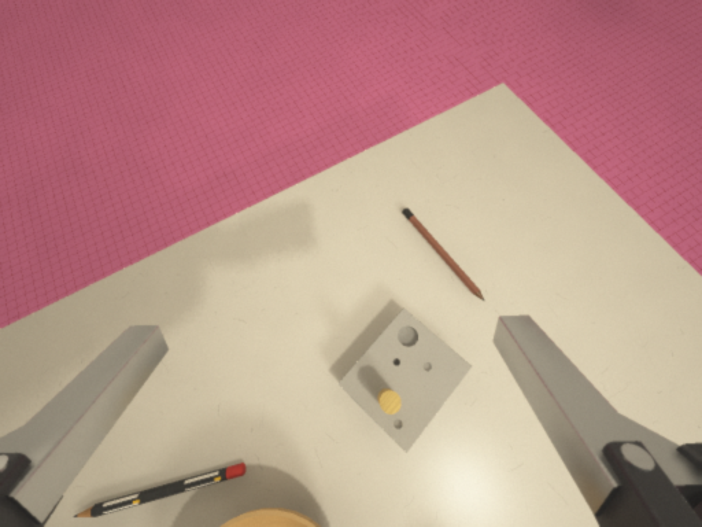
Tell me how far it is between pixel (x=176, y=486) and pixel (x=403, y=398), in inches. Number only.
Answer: 8
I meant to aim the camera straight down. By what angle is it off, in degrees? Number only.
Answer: 20
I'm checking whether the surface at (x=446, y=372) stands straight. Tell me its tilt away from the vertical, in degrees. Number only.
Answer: 90
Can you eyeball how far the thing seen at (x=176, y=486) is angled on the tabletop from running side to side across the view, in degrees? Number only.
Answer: 14
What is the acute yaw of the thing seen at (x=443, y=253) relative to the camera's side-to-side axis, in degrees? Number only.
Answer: 55
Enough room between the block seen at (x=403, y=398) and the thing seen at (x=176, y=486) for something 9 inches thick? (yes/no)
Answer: No.
